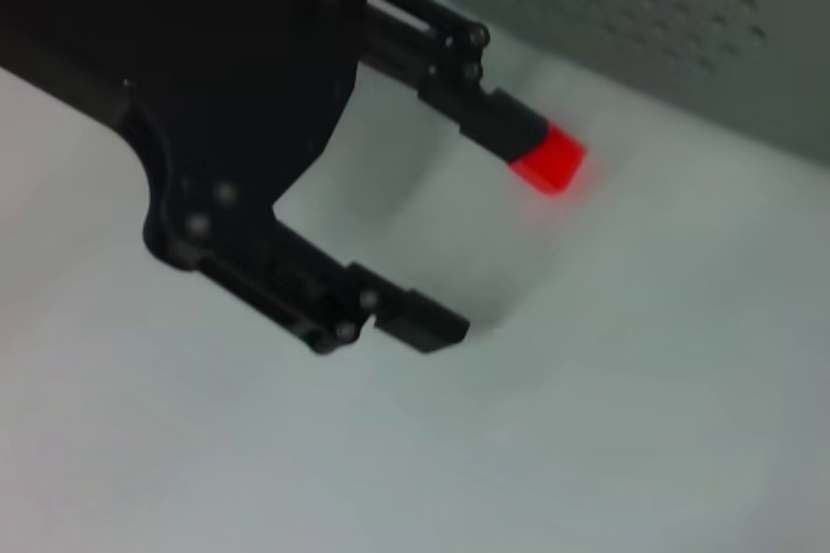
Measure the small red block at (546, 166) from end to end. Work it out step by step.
Real size ≈ 1.8 cm
Edge pixels: (531, 186), (571, 138)
Size in pixels = √((571 − 531)² + (186 − 138)²) = 62 px
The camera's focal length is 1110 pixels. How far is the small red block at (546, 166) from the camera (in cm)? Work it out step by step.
Depth = focal length × real size ÷ size in pixels = 1110 × 1.8 ÷ 62 = 32.2 cm
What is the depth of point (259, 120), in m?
0.226
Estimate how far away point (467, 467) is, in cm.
29.4
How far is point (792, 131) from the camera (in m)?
0.273
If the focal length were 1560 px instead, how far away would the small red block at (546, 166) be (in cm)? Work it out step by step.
Depth = focal length × real size ÷ size in pixels = 1560 × 1.8 ÷ 62 = 45.3 cm
